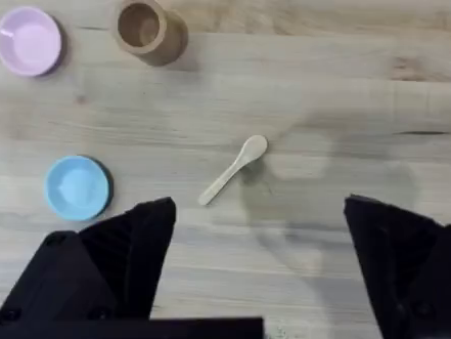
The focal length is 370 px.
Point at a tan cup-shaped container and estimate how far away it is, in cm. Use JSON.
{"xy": [145, 32], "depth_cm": 42.6}
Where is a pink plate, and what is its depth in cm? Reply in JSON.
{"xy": [29, 42], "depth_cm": 44.2}
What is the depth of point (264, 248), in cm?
45.2
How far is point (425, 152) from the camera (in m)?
0.432
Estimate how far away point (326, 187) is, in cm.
44.1
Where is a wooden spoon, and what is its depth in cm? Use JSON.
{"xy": [233, 169], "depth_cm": 44.3}
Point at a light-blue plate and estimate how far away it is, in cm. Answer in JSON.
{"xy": [77, 186], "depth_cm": 45.4}
